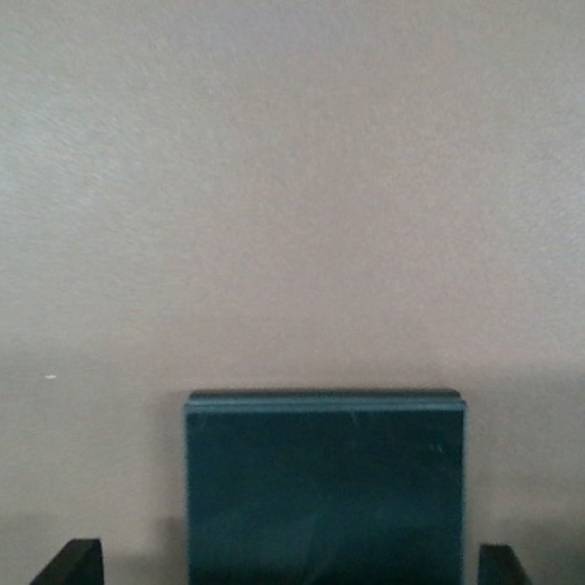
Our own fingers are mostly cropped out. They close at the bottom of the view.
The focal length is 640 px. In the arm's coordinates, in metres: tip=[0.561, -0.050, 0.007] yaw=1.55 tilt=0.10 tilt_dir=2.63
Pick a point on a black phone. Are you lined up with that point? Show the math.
Black phone: at (325, 541)
Spot straight below the gripper: (296, 557)
Error right in the picture: about 0.008 m
Error up in the picture: about 0.003 m
Picture right, in the arm's axes = (cos(yaw), sin(yaw)) = (cos(1.55), sin(1.55)) = (0.021, 1.000)
Picture up, in the arm's axes = (-sin(yaw), cos(yaw)) = (-1.000, 0.021)
Move = error right * picture right + error up * picture up = 0.008 * (0.021, 1.000) + 0.003 * (-1.000, 0.021) = (-0.003, 0.008) m
New position = tip + move = (0.561, -0.050) + (-0.003, 0.008) = (0.558, -0.042) m
Distance to move = sqrt((-0.003)^2 + 0.008^2) = 0.009 m
Lined up (within 0.02 m)? 0.009 < 0.02, so yes
